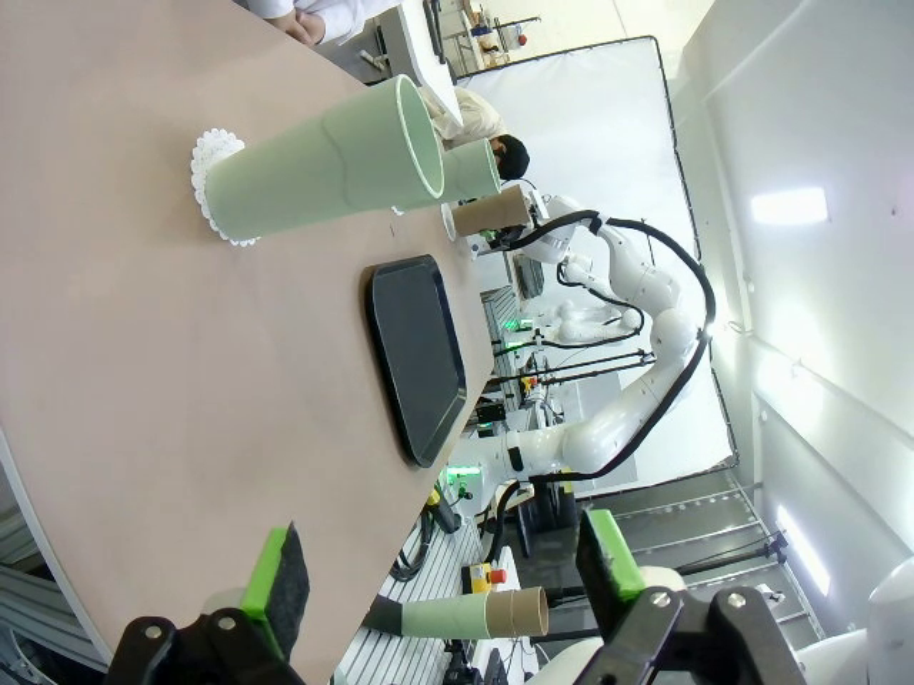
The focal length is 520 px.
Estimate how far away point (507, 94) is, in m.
3.31
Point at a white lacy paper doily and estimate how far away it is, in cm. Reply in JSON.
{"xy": [217, 143], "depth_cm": 35.3}
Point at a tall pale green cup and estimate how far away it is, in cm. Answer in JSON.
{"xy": [366, 156], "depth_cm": 28.8}
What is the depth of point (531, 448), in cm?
113.0
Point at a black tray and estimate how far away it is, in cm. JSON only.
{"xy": [407, 310], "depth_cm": 75.1}
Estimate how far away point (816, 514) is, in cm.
306.0
